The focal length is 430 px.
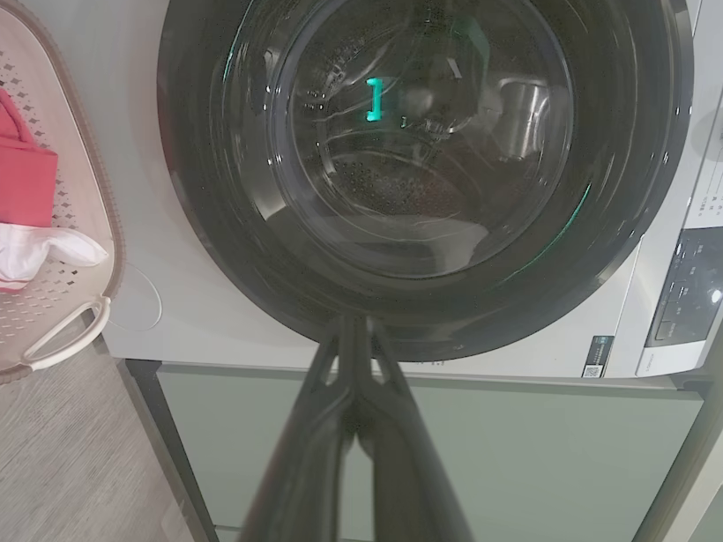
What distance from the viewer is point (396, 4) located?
442 millimetres

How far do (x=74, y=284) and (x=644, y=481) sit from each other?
2.833ft

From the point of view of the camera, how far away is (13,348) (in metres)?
0.404

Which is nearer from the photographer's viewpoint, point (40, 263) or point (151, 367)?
point (40, 263)

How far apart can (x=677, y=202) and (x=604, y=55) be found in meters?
0.188

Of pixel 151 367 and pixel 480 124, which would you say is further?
pixel 151 367

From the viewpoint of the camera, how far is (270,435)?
720 millimetres

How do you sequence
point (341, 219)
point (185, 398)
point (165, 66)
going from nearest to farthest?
1. point (165, 66)
2. point (341, 219)
3. point (185, 398)

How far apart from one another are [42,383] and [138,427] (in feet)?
0.827

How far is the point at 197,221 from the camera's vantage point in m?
0.482

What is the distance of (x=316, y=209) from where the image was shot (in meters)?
0.534

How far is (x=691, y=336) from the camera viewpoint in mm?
538

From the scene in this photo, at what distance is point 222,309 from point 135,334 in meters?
0.162

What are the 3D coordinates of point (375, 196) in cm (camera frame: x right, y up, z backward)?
(1.7, 8.8, -52.2)

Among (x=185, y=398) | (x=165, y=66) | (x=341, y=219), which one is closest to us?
(x=165, y=66)

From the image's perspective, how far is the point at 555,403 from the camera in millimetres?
608

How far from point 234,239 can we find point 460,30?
0.318 metres

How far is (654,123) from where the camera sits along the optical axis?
39.2cm

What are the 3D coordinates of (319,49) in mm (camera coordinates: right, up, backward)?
(-44, 232, -470)

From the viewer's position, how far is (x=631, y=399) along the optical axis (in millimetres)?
586

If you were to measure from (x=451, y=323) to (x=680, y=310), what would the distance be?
0.287 metres

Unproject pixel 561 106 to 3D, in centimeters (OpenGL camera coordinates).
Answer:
(19.7, 16.3, -43.3)

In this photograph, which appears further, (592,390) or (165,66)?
(592,390)
